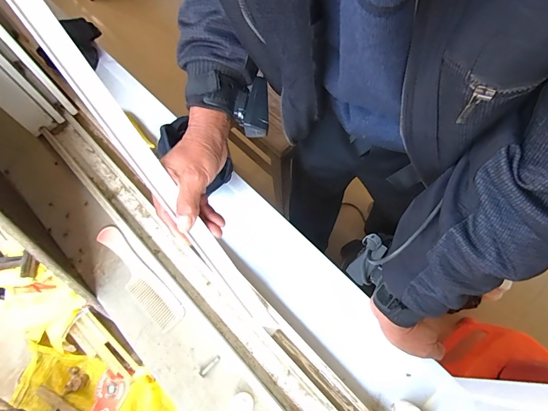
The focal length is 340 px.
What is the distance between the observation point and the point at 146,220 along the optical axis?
0.570 m

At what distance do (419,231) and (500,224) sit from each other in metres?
0.071

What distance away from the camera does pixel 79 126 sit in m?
0.663

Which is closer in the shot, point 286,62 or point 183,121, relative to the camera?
point 286,62

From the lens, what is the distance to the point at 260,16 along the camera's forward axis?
277 millimetres

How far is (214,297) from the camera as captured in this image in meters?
0.504

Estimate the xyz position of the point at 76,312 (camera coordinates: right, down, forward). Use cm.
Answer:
(-71.0, 38.7, 123.9)

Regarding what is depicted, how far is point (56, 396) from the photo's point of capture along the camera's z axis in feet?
3.982

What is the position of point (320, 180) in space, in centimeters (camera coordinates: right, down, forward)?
(11.7, -5.9, 82.6)

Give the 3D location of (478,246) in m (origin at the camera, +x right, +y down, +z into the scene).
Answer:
(0.174, 0.035, 0.275)

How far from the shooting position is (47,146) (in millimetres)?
670

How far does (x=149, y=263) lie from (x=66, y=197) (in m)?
0.216

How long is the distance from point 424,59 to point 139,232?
488 mm

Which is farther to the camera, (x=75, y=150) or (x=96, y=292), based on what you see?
(x=75, y=150)

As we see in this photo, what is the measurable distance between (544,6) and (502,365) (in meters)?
0.934

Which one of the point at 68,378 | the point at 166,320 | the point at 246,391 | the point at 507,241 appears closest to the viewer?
the point at 507,241

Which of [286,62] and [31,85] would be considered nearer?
[286,62]

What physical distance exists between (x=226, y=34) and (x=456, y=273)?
13.72 inches

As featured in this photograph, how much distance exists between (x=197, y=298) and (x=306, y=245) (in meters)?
0.189

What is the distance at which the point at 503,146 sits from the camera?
0.746ft

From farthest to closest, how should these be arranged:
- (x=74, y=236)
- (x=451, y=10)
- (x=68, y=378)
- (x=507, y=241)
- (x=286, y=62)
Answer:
(x=68, y=378) > (x=74, y=236) > (x=286, y=62) > (x=507, y=241) > (x=451, y=10)

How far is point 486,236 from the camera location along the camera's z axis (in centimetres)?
27.0

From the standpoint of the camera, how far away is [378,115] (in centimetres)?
43.0
